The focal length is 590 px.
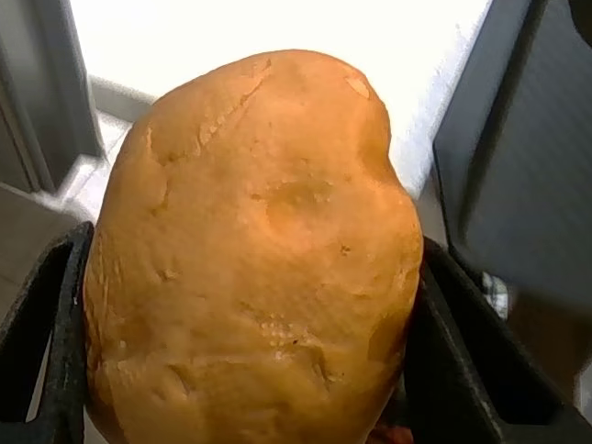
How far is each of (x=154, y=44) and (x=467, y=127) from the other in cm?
23.3

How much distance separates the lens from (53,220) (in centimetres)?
131.4

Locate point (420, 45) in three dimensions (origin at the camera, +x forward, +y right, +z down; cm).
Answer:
(47.0, 8.8, -13.0)

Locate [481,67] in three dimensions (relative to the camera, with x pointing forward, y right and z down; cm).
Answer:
(42.5, 11.8, -10.1)

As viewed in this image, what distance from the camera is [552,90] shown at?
0.45 m

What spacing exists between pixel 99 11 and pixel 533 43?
328mm

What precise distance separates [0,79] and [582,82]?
38.8cm

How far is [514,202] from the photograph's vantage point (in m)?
0.39

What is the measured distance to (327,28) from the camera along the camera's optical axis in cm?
47.5

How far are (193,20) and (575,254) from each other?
0.32 m

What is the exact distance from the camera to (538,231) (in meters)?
0.38

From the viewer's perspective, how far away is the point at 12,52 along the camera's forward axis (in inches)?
12.95

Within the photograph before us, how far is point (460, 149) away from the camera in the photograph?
1.269ft

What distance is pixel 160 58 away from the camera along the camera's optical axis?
0.45 m
